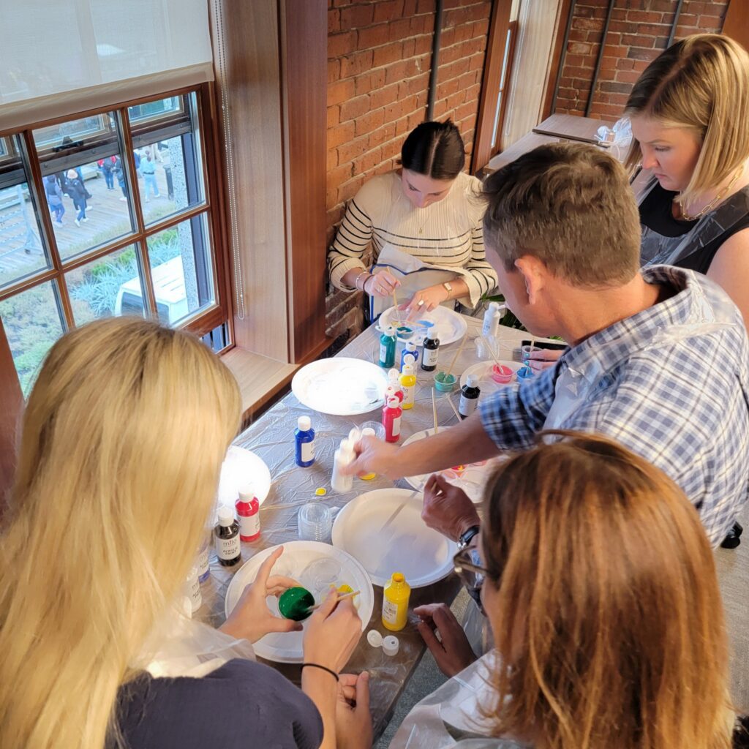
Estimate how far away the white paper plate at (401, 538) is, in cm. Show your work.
Endpoints: (332, 544), (456, 545)
Real size ≈ 29.0 cm
Size in the image = √((456 - 332)² + (545 - 544)²) = 124 px
Focal length ≈ 610 px
Depth = focal length · real size / size in the image = 610 · 29.0 / 124 = 142.7 cm
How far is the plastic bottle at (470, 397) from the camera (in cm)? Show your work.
Endpoints: (471, 375), (463, 419)
Real size ≈ 13.4 cm
Size in the image = √((471 - 463)² + (419 - 375)²) = 45 px
Depth = focal length · real size / size in the image = 610 · 13.4 / 45 = 181.6 cm
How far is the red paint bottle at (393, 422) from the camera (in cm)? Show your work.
Endpoints: (393, 395), (393, 443)
Real size ≈ 13.2 cm
Size in the image = 443 - 395 = 48 px
Depth = focal length · real size / size in the image = 610 · 13.2 / 48 = 167.8 cm
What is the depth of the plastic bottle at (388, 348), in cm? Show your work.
Endpoints: (389, 327), (387, 370)
Real size ≈ 14.2 cm
Size in the image = √((389 - 387)² + (370 - 327)²) = 43 px
Depth = focal length · real size / size in the image = 610 · 14.2 / 43 = 201.4 cm
